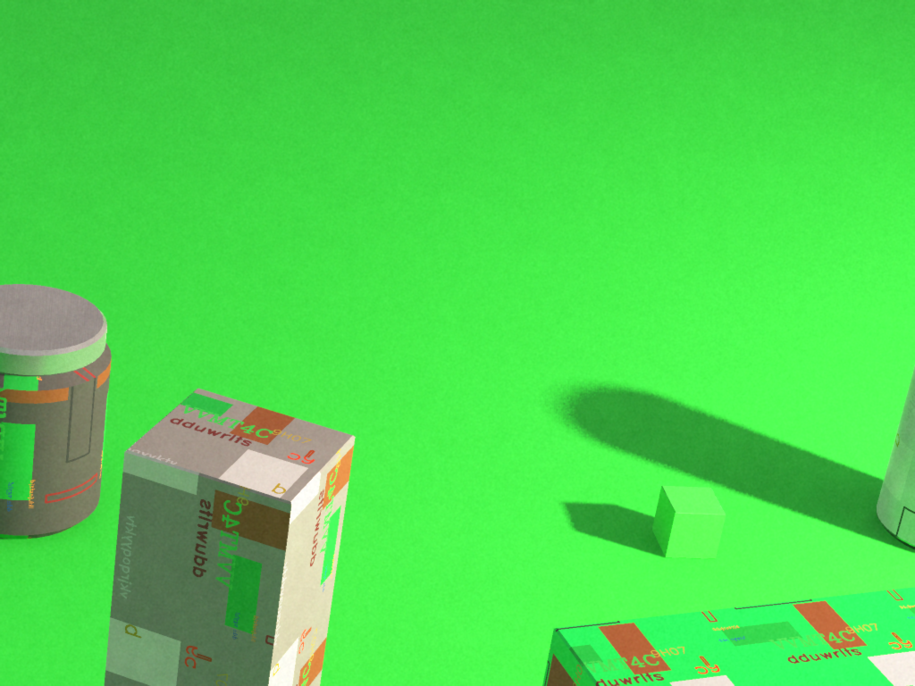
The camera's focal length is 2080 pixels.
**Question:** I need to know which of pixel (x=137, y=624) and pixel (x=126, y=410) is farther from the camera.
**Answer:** It would be pixel (x=126, y=410).

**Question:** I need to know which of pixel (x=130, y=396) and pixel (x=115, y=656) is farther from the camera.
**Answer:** It would be pixel (x=130, y=396).

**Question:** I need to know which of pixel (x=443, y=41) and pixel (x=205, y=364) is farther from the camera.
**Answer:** It would be pixel (x=443, y=41).

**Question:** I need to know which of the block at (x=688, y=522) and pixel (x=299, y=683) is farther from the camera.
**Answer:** It would be the block at (x=688, y=522).

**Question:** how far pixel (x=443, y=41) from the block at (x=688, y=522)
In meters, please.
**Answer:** Around 0.90 m, point to point.

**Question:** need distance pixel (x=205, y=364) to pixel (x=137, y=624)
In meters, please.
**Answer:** Close to 0.49 m.

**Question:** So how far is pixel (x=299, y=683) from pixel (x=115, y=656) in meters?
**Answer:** Straight line: 0.08 m.

